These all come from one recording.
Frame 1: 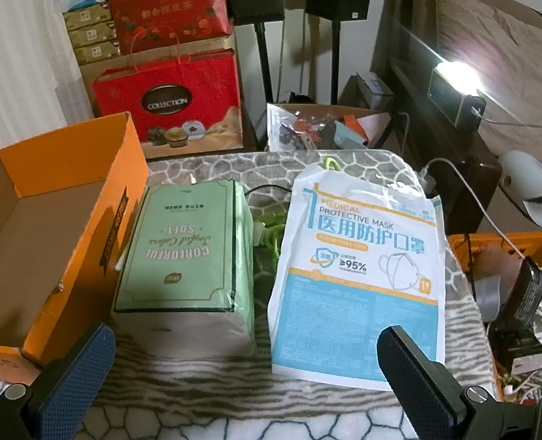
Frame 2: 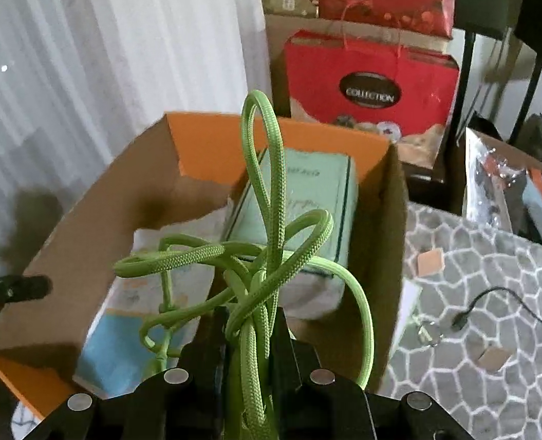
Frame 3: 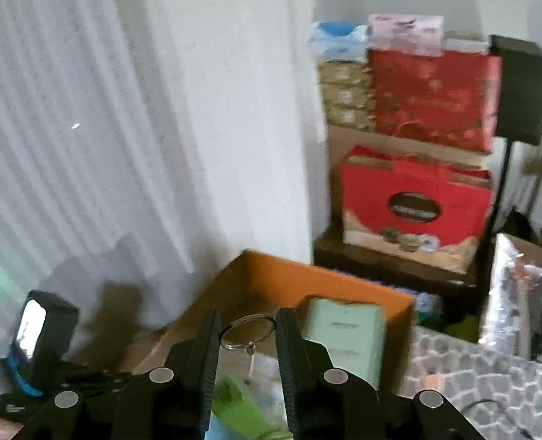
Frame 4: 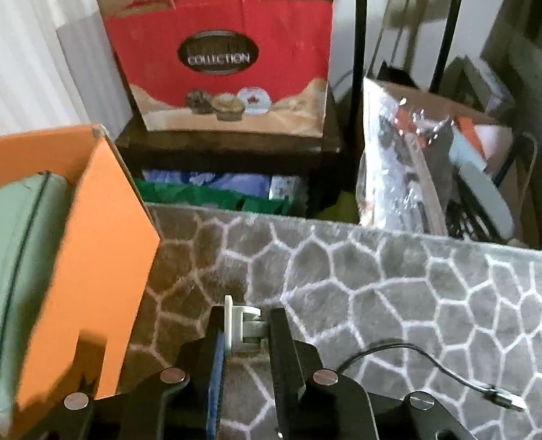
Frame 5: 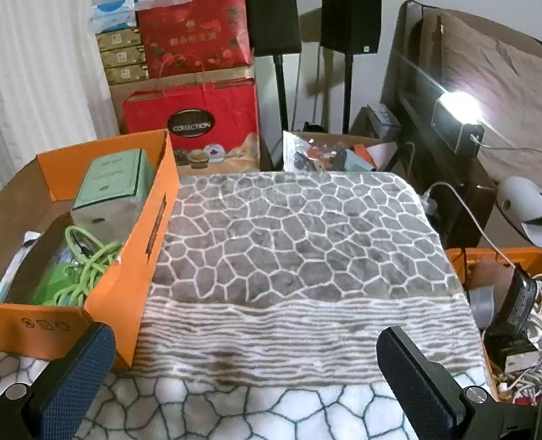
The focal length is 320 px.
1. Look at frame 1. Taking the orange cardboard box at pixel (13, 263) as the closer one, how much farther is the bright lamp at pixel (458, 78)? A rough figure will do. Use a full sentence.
The extra depth of the bright lamp at pixel (458, 78) over the orange cardboard box at pixel (13, 263) is 0.22 m.
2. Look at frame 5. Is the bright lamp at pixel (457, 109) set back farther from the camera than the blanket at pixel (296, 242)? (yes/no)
Yes
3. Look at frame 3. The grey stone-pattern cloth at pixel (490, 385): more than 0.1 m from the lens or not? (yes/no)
Yes
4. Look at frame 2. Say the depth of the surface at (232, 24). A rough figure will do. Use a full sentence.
The distance between the lens and the surface at (232, 24) is 0.42 m.
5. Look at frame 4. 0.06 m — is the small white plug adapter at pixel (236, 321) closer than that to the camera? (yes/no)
No
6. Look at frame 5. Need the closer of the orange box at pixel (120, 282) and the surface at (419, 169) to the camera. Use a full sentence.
Of the orange box at pixel (120, 282) and the surface at (419, 169), the lower depth value goes to the orange box at pixel (120, 282).
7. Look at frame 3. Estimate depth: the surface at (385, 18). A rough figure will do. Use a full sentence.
The surface at (385, 18) lies at roughly 0.53 m from the camera.
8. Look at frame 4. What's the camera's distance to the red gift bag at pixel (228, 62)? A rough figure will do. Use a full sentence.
Looking through the camera, the red gift bag at pixel (228, 62) is about 0.42 m away.
